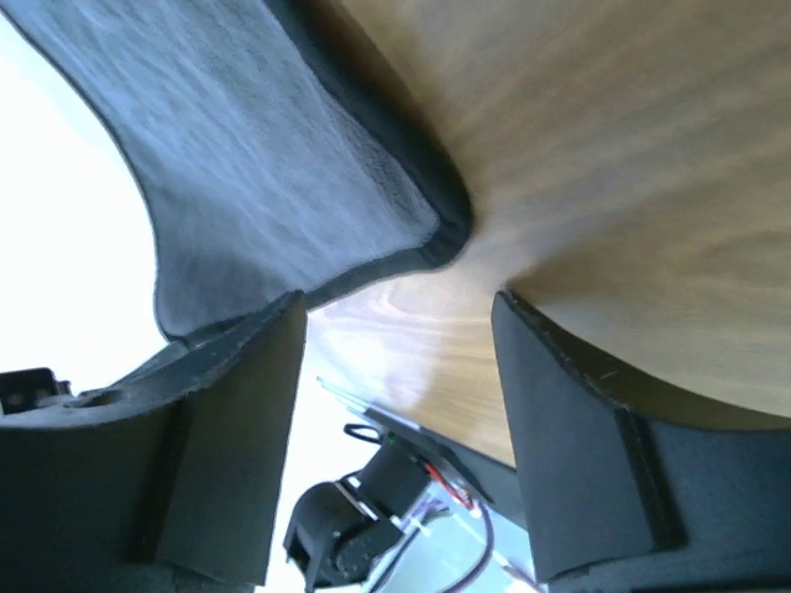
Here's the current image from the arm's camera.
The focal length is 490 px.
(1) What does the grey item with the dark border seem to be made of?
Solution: Soft fabric
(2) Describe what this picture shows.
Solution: A gripper's two dark jaws are over a wooden-looking table with a grey, dark-edged cloth on it, and some black equipment and cables are visible near the bottom.
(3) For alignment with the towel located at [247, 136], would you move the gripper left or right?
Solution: Left.
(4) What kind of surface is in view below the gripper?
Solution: A brown wood-grain tabletop
